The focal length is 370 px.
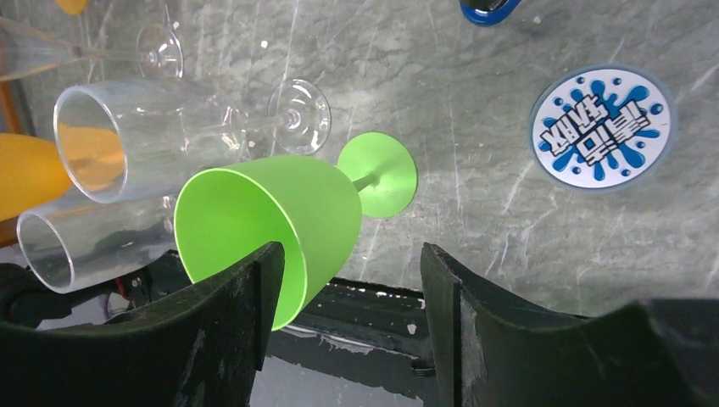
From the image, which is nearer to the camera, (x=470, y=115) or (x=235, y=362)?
(x=235, y=362)

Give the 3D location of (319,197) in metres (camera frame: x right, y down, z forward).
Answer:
(-0.023, -0.002, 0.177)

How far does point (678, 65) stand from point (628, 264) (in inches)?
5.11

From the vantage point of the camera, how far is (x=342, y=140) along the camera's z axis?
32.1 cm

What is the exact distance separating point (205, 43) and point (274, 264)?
11.99 inches

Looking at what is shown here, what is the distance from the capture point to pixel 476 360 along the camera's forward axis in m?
0.075

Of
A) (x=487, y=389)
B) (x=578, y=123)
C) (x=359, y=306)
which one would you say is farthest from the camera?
(x=359, y=306)

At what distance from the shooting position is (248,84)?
1.137 feet

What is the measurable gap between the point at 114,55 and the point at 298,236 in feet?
1.349

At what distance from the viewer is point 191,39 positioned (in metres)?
0.361

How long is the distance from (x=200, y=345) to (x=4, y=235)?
671 mm

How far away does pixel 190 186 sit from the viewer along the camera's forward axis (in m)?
0.177

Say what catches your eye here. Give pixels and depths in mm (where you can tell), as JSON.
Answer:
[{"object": "green glass", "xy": [281, 213]}, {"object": "round coaster", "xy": [603, 127], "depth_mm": 178}]

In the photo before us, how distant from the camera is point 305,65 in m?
0.315

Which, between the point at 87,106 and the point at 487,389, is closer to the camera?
the point at 487,389

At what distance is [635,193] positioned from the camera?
0.239 meters

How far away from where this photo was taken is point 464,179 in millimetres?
285

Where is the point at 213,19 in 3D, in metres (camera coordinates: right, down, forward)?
(-0.144, -0.171, 0.343)
